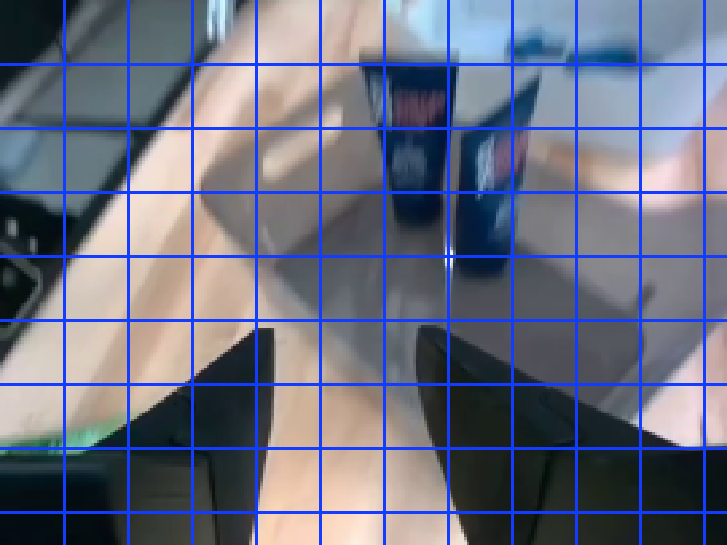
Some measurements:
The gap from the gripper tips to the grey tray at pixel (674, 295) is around 18.0cm.
